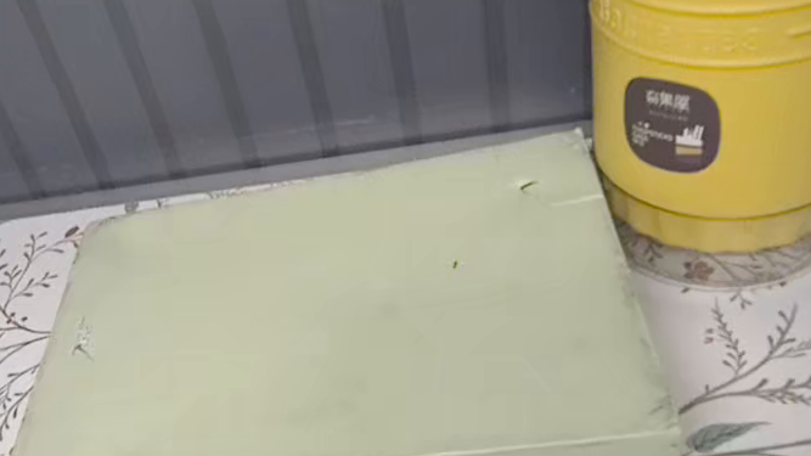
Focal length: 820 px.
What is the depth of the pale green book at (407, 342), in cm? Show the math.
Actual span ≈ 26.9 cm
Endpoints: (32, 392), (639, 312)
Span in the image = √((639 − 32)² + (392 − 312)²) = 612 px
Distance from the camera = focal length × actual span / span in the image = 820 × 26.9 / 612 = 36.0 cm
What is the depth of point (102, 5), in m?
0.525
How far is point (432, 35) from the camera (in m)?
0.507
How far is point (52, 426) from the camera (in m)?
0.364
